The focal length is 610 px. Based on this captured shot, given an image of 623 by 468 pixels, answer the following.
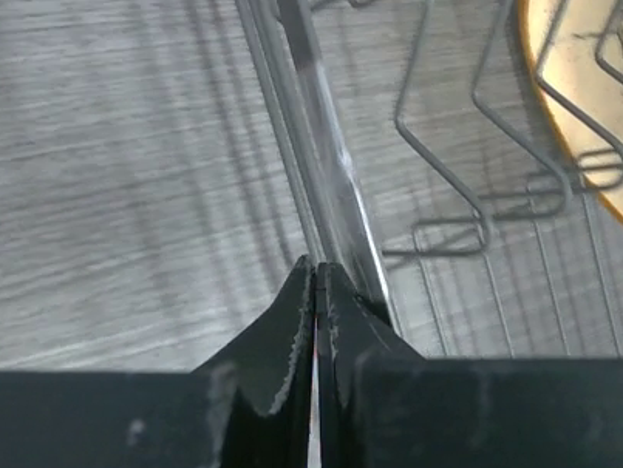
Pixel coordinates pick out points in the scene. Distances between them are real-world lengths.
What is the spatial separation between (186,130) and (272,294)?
6.8cm

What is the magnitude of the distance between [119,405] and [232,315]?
194mm

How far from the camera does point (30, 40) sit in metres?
0.194

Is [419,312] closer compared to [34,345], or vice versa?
[34,345]

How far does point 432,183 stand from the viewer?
0.841 feet

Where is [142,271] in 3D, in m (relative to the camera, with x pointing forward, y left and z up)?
(0.212, 0.058, -0.013)

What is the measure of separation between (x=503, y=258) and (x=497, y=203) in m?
0.026

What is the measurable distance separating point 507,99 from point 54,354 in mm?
211

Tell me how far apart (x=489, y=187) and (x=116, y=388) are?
0.829 feet

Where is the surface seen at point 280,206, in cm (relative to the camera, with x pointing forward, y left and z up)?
(23.0, 1.2, 1.1)

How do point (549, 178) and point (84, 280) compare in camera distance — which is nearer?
point (84, 280)

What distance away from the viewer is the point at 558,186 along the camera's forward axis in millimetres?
284

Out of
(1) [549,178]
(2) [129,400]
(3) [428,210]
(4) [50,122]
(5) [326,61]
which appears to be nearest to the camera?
(2) [129,400]

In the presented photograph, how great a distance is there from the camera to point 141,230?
21.1cm

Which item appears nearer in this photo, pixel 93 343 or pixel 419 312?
pixel 93 343

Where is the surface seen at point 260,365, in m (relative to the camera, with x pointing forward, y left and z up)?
(0.085, 0.007, -0.018)

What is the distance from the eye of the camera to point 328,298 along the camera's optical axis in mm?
116

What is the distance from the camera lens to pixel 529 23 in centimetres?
26.6

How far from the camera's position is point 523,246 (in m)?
0.278

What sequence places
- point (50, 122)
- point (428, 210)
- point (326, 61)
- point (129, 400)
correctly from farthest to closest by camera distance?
point (428, 210) > point (326, 61) > point (50, 122) > point (129, 400)

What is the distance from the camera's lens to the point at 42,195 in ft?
0.650

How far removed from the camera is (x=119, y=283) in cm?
20.9

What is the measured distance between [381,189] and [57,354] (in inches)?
5.22
